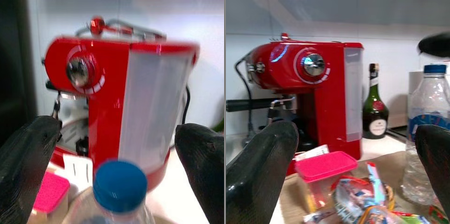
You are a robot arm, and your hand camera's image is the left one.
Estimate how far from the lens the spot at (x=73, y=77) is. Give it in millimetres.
295
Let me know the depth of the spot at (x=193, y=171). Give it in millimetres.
84
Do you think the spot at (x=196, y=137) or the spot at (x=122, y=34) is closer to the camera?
spot at (x=196, y=137)
